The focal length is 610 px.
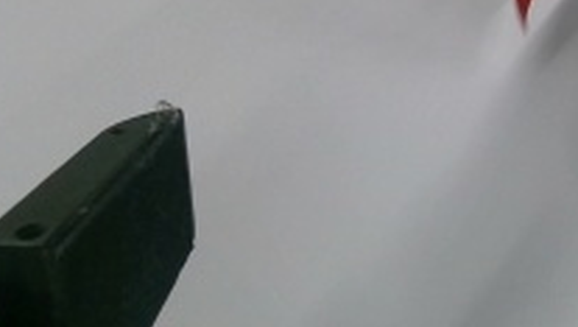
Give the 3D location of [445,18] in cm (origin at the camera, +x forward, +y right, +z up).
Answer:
(25.8, 6.9, 6.4)

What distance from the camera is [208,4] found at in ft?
1.004

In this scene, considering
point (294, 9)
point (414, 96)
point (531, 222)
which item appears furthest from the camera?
point (294, 9)

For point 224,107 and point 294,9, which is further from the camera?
point 294,9

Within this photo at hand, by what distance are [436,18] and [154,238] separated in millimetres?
204

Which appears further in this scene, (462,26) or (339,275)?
(462,26)

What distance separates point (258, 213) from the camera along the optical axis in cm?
23.3

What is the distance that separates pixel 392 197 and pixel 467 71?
64 mm

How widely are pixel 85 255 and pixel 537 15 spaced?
0.228 meters

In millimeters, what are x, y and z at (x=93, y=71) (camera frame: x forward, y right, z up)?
(302, -92, 45)

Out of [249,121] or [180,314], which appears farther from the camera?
[249,121]

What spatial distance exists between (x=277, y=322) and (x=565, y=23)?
0.166m

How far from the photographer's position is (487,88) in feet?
0.766

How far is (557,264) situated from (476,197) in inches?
1.40

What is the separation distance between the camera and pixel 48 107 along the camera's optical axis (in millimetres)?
295

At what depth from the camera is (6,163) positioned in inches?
11.16

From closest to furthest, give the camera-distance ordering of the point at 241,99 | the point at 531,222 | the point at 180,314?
the point at 531,222
the point at 180,314
the point at 241,99

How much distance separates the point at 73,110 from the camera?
290mm

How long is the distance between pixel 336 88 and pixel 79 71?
0.427 feet

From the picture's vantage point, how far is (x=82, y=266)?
0.239 feet

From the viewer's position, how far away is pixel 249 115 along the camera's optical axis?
0.853 feet

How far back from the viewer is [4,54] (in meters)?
0.327

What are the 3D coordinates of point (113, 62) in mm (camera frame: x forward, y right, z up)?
(301, -83, 49)
